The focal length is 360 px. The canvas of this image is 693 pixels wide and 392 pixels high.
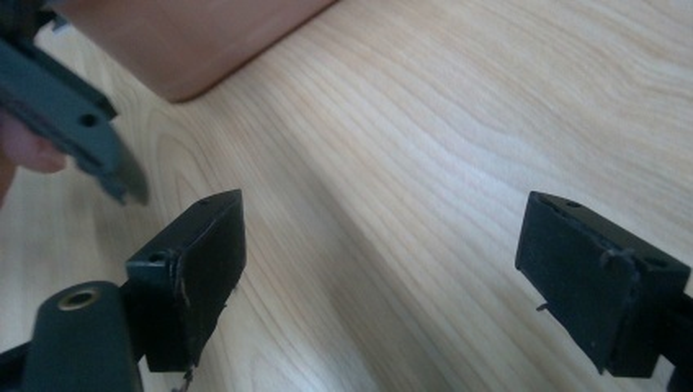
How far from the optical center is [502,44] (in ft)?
0.544

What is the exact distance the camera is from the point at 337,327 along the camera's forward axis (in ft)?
0.413

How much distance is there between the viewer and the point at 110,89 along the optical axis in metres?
0.258

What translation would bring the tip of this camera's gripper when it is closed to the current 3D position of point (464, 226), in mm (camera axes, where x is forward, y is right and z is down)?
(17, 35, 5)

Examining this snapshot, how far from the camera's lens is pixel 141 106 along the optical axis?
23.4 centimetres

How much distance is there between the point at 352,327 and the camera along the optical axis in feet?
0.408

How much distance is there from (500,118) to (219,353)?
14.6 cm

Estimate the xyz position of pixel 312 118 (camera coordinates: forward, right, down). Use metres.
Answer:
(0.181, -0.017, -0.039)

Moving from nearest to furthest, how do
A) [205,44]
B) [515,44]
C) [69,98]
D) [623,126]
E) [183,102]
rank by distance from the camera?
1. [69,98]
2. [623,126]
3. [515,44]
4. [205,44]
5. [183,102]

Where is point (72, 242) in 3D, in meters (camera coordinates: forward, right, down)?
(0.191, -0.148, 0.026)

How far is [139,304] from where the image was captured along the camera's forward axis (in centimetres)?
6.2

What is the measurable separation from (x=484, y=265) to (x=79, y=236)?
20.6cm

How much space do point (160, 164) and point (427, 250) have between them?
0.514 feet

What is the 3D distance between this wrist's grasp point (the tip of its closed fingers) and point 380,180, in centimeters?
4.0

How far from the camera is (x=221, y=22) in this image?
193 mm

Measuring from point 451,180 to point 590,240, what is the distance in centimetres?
7.3

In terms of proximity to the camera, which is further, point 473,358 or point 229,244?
point 473,358

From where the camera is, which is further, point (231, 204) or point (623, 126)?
point (623, 126)

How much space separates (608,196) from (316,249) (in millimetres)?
106

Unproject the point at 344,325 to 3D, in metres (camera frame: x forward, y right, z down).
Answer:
(0.126, -0.001, 0.046)

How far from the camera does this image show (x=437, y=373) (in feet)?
0.360

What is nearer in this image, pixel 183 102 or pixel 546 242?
pixel 546 242

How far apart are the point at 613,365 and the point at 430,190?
0.085 meters

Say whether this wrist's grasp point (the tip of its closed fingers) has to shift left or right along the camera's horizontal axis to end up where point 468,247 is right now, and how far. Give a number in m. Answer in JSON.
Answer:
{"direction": "right", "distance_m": 0.034}

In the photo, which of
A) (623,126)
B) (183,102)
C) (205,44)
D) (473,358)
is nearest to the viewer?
(473,358)

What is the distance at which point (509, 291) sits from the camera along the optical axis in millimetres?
115

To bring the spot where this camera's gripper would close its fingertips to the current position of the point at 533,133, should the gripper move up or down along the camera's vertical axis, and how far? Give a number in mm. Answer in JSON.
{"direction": "up", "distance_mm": 31}
